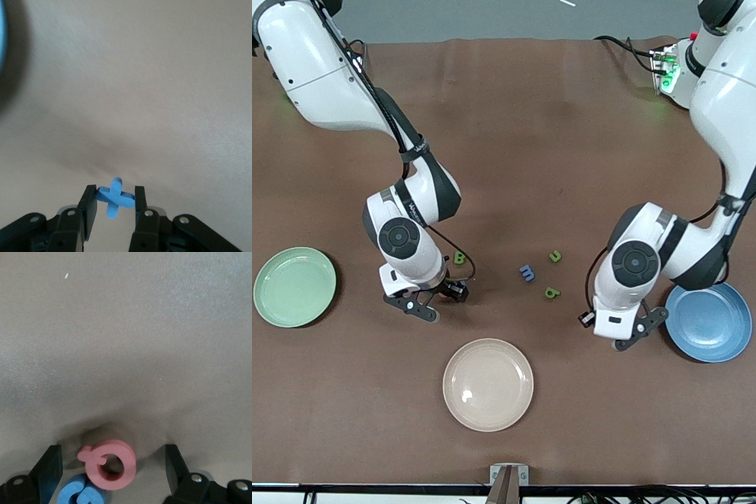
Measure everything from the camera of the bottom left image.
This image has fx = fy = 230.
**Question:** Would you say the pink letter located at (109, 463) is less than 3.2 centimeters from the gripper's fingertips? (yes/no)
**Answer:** Yes.

